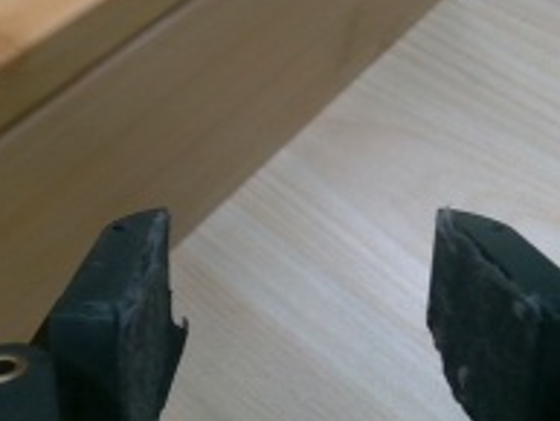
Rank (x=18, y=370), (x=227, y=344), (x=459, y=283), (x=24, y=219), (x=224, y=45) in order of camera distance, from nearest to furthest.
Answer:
(x=18, y=370)
(x=459, y=283)
(x=24, y=219)
(x=224, y=45)
(x=227, y=344)

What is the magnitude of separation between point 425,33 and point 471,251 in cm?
15.8

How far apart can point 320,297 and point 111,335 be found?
0.106m

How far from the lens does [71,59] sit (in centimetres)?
10.1

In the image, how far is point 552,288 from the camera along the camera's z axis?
7.5 cm

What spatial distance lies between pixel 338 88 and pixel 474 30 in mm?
61

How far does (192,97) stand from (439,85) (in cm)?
10.5

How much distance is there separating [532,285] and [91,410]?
0.053 meters

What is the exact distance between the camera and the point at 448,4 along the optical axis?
0.235m

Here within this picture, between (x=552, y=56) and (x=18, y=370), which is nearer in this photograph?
(x=18, y=370)

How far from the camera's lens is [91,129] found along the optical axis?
11.6 cm

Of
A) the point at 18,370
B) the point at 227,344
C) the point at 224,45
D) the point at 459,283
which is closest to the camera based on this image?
the point at 18,370

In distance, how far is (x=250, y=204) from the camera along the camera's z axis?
0.183m

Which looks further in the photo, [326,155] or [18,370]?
[326,155]

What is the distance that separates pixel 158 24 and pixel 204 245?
0.074m

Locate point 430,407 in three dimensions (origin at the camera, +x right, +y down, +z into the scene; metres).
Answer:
(0.036, 0.048, 0.154)

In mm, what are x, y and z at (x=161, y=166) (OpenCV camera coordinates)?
(-27, -10, 144)

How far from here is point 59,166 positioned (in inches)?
4.51

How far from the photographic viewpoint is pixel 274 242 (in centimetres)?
17.7

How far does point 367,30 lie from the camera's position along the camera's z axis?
0.639ft

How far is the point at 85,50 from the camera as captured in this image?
4.06 inches

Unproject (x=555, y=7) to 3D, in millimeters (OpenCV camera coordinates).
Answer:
(101, -75, 237)

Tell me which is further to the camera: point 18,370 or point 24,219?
point 24,219
